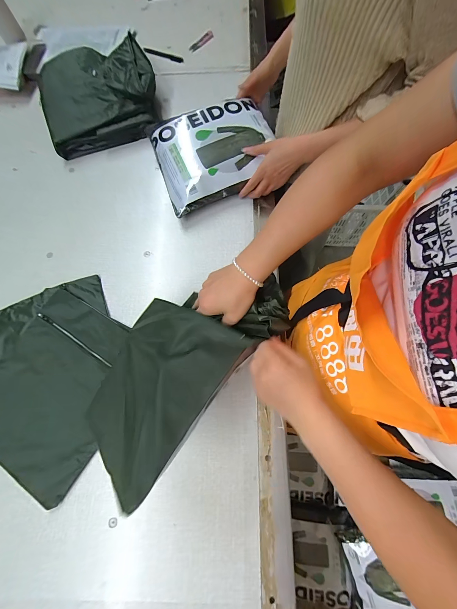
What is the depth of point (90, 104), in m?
0.618
